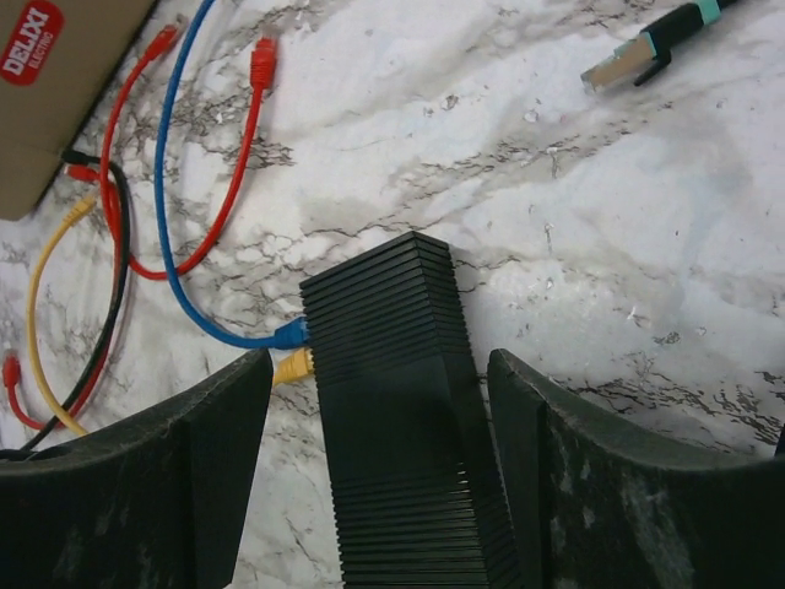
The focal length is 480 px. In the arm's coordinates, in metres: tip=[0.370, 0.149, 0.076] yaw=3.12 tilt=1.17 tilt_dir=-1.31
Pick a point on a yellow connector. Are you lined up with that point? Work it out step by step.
Yellow connector: pixel (296, 367)
Spot straight below the gripper: (435, 367)
Error right in the image ~ -0.083 m
Error up in the image ~ 0.005 m
Image right, in the arm's axes = (cos(yaw), sin(yaw)) = (cos(3.12), sin(3.12)) = (-1.000, 0.022)
Image up, in the arm's axes = (-sin(yaw), cos(yaw)) = (-0.022, -1.000)
Move = error right * image right + error up * image up = -0.083 * (-1.000, 0.022) + 0.005 * (-0.022, -1.000) = (0.083, -0.007) m
New position = tip + move = (0.370, 0.149) + (0.083, -0.007) = (0.453, 0.142) m
Length of the move = sqrt(0.083**2 + (-0.007)**2) = 0.083 m
Lined up (within 0.02 m)? 0.083 >= 0.02, so no
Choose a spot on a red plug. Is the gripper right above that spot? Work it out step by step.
Red plug: pixel (265, 52)
Spot straight below the gripper: (435, 367)
Error right in the image ~ -0.117 m
Error up in the image ~ 0.199 m
Image right, in the arm's axes = (cos(yaw), sin(yaw)) = (cos(3.12), sin(3.12)) = (-1.000, 0.022)
Image up, in the arm's axes = (-sin(yaw), cos(yaw)) = (-0.022, -1.000)
Move = error right * image right + error up * image up = -0.117 * (-1.000, 0.022) + 0.199 * (-0.022, -1.000) = (0.113, -0.202) m
New position = tip + move = (0.370, 0.149) + (0.113, -0.202) = (0.483, -0.053) m
Length of the move = sqrt(0.113**2 + (-0.202)**2) = 0.231 m
Lined up (within 0.02 m)? 0.231 >= 0.02, so no
